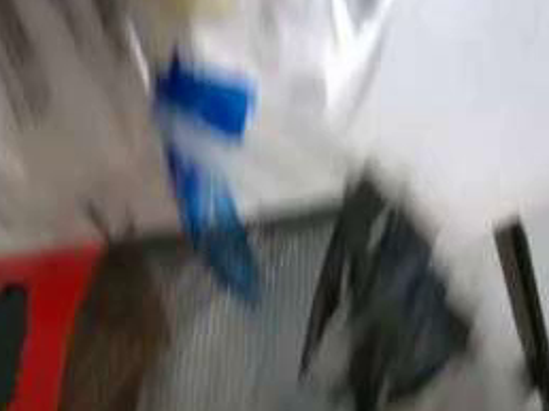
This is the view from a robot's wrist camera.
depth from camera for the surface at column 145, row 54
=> about 422 millimetres
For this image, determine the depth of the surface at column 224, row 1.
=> about 417 millimetres
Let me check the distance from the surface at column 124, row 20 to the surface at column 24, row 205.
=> about 115 millimetres
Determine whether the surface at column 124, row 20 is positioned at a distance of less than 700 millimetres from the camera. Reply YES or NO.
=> YES
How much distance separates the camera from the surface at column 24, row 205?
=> about 449 millimetres
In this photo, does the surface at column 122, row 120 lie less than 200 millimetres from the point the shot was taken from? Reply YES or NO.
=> NO
